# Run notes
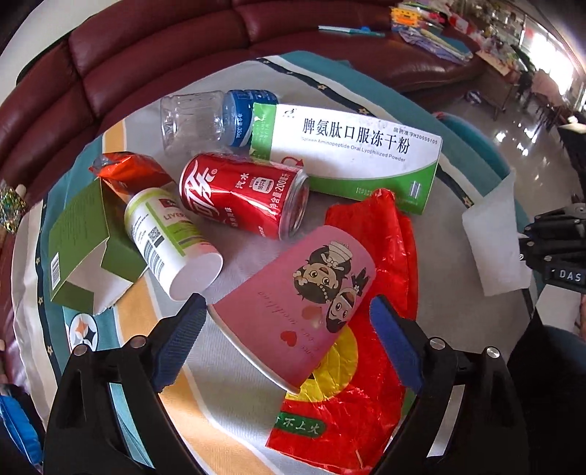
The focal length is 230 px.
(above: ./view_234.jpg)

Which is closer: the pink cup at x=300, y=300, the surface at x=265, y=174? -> pink cup at x=300, y=300
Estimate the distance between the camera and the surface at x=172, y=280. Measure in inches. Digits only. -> 5.0
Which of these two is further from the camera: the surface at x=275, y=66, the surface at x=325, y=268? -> surface at x=275, y=66
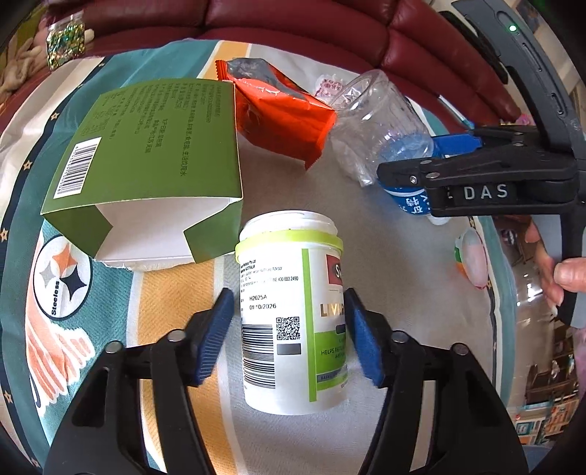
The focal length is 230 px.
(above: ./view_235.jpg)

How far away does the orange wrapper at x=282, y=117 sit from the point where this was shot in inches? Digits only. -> 4.8
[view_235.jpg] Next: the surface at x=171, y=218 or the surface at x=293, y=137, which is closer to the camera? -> surface at x=171, y=218
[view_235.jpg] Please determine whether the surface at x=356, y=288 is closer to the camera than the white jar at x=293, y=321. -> nope
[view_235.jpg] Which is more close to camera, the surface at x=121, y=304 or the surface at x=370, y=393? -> surface at x=121, y=304
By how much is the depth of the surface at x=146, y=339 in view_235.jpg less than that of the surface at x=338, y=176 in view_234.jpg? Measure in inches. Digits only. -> 3.1
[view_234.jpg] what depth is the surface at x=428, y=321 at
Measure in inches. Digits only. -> 5.7
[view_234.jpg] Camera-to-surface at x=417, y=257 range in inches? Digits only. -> 6.7
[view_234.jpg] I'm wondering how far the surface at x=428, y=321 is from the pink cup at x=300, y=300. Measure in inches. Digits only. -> 4.8
